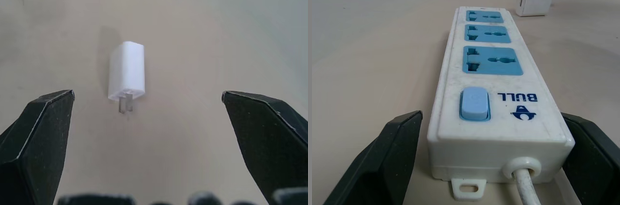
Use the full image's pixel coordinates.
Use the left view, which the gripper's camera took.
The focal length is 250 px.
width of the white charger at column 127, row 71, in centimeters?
approx. 3 cm
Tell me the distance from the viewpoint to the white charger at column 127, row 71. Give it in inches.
approx. 8 in
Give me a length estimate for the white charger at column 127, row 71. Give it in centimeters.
approx. 6 cm
